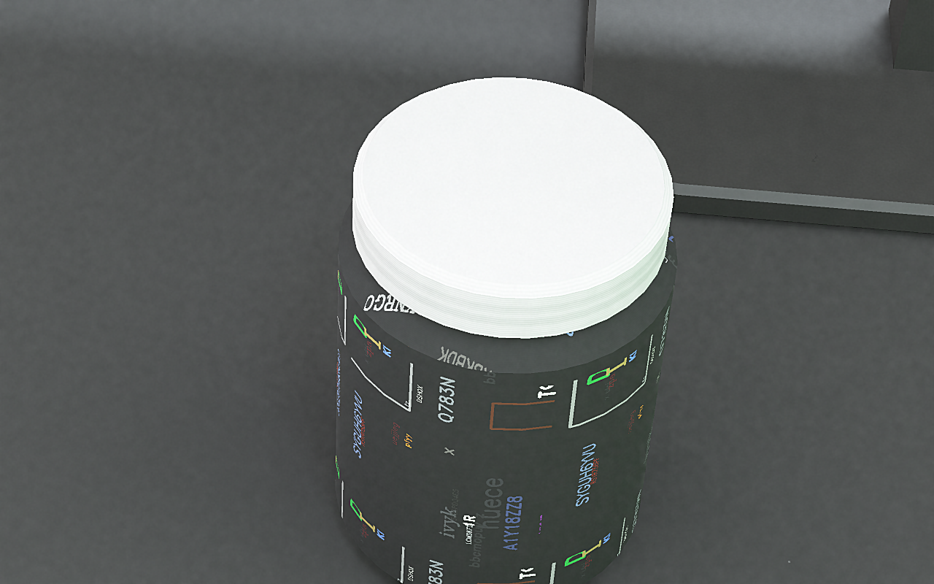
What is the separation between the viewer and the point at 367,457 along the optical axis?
0.501 metres

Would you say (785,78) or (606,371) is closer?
(606,371)

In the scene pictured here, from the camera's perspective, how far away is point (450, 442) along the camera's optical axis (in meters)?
0.480

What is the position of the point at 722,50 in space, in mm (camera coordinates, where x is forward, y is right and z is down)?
(645, 69, -65)

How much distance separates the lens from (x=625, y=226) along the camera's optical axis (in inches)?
18.27

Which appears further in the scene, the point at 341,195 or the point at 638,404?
the point at 341,195

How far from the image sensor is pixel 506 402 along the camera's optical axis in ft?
1.538

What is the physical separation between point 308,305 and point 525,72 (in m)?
0.106

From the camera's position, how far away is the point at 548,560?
0.508 meters

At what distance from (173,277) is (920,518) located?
0.621ft

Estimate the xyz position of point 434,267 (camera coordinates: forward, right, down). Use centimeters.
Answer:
(45.4, -0.6, -0.5)

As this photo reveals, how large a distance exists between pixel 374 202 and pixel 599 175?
45 mm

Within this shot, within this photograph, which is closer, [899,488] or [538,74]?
[899,488]

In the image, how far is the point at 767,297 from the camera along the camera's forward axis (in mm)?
594

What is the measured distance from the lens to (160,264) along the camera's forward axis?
1.942 feet

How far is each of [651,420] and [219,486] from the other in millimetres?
103

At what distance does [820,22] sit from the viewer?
655 mm

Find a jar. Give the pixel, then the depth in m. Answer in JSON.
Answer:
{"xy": [500, 333], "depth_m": 0.459}
